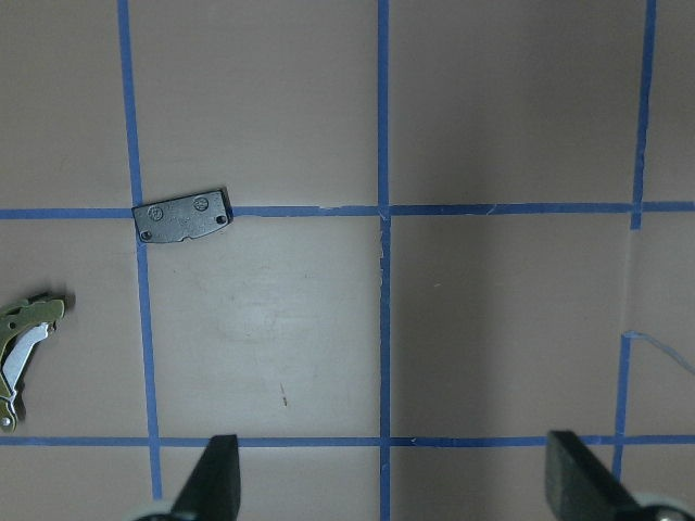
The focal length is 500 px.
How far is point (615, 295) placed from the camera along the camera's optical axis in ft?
1.625

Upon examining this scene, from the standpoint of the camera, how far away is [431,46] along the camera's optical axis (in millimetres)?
463

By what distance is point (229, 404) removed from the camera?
1.698 ft

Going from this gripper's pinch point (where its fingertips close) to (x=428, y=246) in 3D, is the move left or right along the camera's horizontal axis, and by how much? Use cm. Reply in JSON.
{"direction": "right", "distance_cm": 6.4}

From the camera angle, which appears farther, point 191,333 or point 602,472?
point 191,333

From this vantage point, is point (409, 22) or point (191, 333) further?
point (191, 333)

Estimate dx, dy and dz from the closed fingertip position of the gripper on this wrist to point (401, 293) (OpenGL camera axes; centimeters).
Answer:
(3.8, 2.7, -33.8)

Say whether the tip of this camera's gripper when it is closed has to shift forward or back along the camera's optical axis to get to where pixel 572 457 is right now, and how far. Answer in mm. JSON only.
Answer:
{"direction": "back", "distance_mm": 32}

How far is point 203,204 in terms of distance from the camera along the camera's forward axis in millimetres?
478

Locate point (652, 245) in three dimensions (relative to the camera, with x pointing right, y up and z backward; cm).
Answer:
(29.3, 1.6, -48.8)

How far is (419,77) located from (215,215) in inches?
9.10

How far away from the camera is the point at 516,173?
47.9 cm

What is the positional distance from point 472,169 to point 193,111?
10.62 inches

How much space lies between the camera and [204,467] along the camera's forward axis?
4.93 inches

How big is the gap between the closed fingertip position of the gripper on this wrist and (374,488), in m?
0.410

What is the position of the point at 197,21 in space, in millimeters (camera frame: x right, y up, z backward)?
(-141, 222, -462)

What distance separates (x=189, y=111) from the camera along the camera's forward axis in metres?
0.475

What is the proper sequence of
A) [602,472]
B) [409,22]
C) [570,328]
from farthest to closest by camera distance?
1. [570,328]
2. [409,22]
3. [602,472]

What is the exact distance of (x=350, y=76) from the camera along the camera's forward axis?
46.8cm

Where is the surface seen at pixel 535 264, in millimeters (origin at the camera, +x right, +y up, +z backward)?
(181, -2, -492)

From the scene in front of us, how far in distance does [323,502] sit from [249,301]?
22.8cm

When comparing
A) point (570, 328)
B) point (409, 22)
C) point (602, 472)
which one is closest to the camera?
point (602, 472)

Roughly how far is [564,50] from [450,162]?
0.471 feet

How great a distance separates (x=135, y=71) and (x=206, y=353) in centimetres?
28.0

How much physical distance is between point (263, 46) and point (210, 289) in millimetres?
237

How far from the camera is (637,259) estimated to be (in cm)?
49.0

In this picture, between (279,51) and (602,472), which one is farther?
(279,51)
